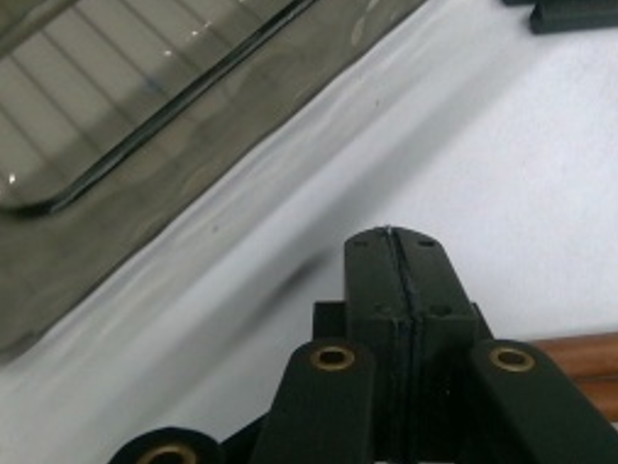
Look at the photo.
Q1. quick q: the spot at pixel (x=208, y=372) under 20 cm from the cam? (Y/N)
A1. Y

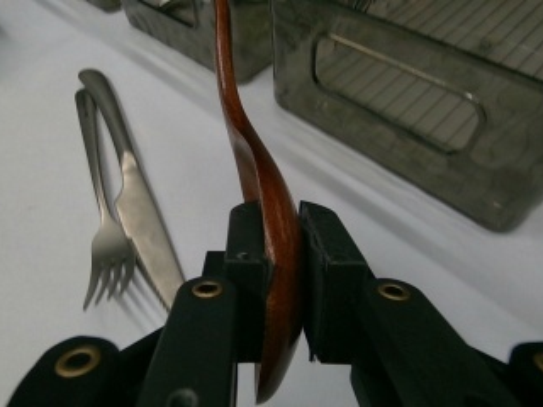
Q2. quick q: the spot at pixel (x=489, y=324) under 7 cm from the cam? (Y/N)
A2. N

